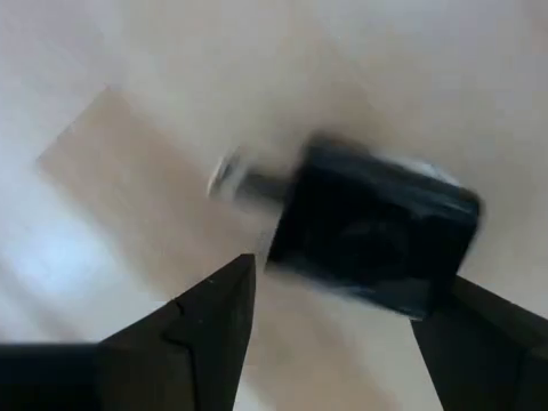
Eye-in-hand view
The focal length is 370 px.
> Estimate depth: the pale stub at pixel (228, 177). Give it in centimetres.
11
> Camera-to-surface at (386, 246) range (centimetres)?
8
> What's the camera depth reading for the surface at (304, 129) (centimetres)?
10
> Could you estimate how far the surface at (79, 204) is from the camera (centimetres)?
12
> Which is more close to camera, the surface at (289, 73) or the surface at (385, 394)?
surface at (289, 73)
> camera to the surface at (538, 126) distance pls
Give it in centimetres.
9
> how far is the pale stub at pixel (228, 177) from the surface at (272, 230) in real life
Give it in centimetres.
2
